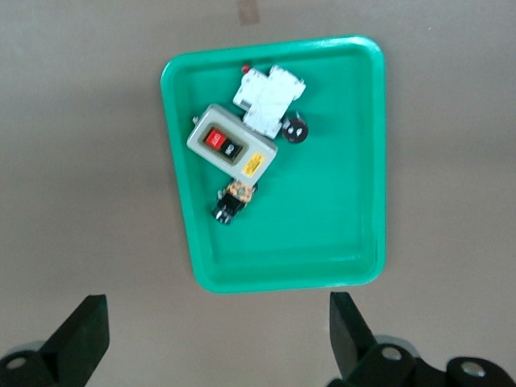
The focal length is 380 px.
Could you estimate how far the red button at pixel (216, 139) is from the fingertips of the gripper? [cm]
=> I'd put it at 28.7cm.
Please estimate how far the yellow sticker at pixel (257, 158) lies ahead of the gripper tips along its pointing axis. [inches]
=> 11.3in from the fingertips.
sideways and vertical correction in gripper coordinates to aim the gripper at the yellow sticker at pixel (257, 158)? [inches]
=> The gripper should go 1.0in right and 1.5in up.
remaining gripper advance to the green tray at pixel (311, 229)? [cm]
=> The green tray at pixel (311, 229): 35.8cm.
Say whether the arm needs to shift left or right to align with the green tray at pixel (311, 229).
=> My answer: right.
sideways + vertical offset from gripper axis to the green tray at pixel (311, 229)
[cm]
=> Go 10.4cm right and 6.9cm down.
